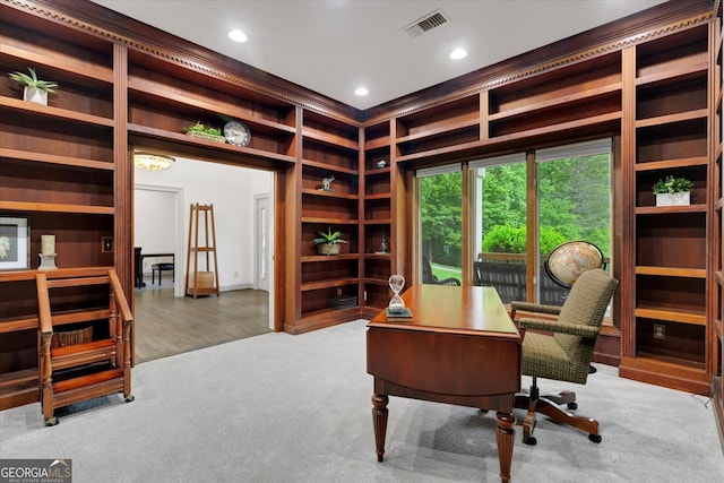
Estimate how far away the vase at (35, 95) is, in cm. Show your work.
Endpoints: (23, 92), (48, 98)
Real span ≈ 18.8 cm
Span in the image = √((48 − 23)² + (98 − 92)²) = 26 px
Focal length ≈ 350 px
Depth = focal length × real span ÷ span in the image = 350 × 18.8 ÷ 26 = 253.1 cm
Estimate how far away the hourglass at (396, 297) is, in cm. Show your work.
Endpoints: (396, 274), (396, 313)
Real span ≈ 22.0 cm
Span in the image = 313 − 274 = 39 px
Depth = focal length × real span ÷ span in the image = 350 × 22.0 ÷ 39 = 197.4 cm
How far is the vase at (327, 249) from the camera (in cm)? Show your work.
Endpoints: (317, 249), (341, 248)
Real span ≈ 32.4 cm
Span in the image = √((341 − 317)² + (249 − 248)²) = 24 px
Depth = focal length × real span ÷ span in the image = 350 × 32.4 ÷ 24 = 472.5 cm
